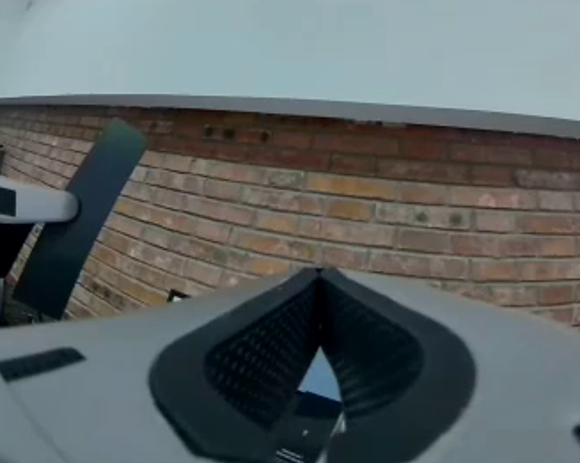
Distance of the point at x=73, y=64 from the lens?
A. 439 mm B. 876 mm
B
Depth to the point at x=495, y=300, please.
A. 1614 mm B. 945 mm C. 2757 mm D. 553 mm
D
Using depth, how far is the point at x=206, y=249 from the point at x=73, y=64?
A. 1055 mm B. 2207 mm C. 1526 mm
A
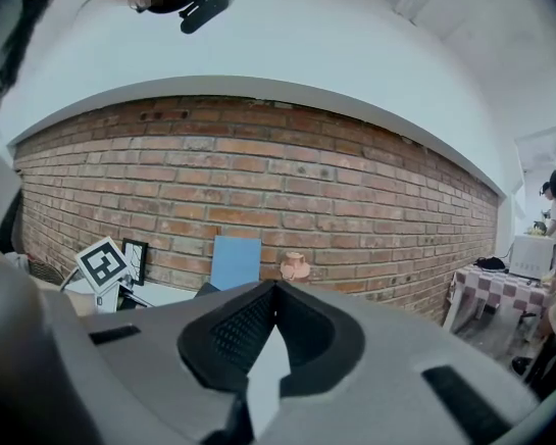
Distance of the point at x=144, y=256 from the lens?
A. 207 mm B. 428 mm C. 143 mm D. 297 mm
B
Depth to the point at x=401, y=105, please.
A. 668 mm B. 386 mm
B
Using depth, how far is the point at x=241, y=165 from the point at x=144, y=256?
A. 462 mm B. 973 mm
A
